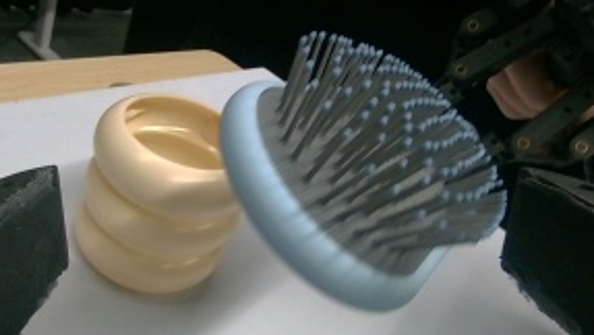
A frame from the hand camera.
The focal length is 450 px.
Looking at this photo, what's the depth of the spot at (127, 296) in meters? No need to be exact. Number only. 0.27
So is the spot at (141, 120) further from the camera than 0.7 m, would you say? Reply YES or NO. NO
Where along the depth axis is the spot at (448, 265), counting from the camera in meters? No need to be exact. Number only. 0.47
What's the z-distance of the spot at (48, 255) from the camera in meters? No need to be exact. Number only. 0.08
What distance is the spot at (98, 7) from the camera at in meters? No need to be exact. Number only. 2.18
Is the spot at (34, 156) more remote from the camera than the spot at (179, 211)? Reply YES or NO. YES
